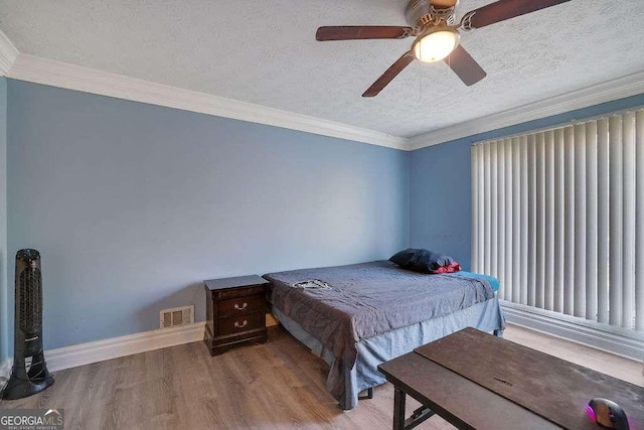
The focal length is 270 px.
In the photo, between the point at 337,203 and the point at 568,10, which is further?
the point at 337,203

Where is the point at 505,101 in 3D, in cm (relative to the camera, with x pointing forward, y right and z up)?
(277, 192, 119)

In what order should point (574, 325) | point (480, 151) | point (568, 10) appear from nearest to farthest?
1. point (568, 10)
2. point (574, 325)
3. point (480, 151)

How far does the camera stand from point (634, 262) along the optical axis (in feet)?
7.52

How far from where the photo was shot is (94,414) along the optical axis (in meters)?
1.62

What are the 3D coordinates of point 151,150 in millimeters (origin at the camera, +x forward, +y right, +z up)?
(2432, -1564, 590)

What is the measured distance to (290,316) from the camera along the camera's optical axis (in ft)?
7.55

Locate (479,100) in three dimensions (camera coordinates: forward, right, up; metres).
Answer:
(2.74, 1.63, 1.19)

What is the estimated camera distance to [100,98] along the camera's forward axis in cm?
224

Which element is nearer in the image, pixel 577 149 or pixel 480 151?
pixel 577 149

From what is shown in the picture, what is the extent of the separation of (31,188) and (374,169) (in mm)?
3575

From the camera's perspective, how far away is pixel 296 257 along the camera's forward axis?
320 centimetres

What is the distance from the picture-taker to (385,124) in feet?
11.5

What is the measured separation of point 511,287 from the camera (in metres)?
3.06

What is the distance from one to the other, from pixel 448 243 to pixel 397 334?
2223mm

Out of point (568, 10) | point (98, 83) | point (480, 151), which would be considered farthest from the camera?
point (480, 151)

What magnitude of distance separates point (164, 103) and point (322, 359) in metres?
2.65

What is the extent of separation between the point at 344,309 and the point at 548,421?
3.69ft

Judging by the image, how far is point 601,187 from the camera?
2441 mm

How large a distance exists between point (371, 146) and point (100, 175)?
3.15 metres

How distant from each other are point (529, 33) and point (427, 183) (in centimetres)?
241

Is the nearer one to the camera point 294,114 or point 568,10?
point 568,10

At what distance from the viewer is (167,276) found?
97.8 inches
